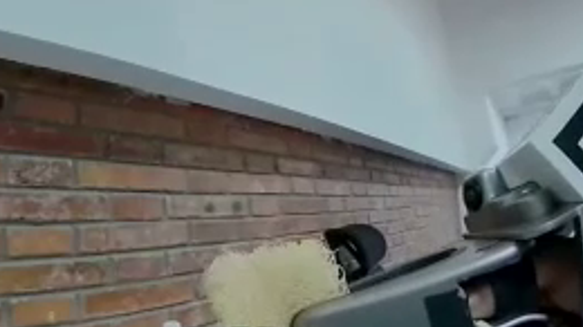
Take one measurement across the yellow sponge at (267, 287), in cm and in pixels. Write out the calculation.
Real span ≈ 6.7 cm
Edge pixels: (208, 299), (341, 274)
Span in pixels = sqrt((341 - 208)^2 + (299 - 274)^2) = 135 px
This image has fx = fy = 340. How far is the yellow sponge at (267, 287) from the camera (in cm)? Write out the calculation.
Depth = focal length * real span / span in pixels = 340 * 6.7 / 135 = 16.9 cm
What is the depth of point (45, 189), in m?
0.529
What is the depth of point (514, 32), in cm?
248.8
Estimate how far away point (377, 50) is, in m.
1.362
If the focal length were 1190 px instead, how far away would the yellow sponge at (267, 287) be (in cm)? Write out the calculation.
Depth = focal length * real span / span in pixels = 1190 * 6.7 / 135 = 59.1 cm
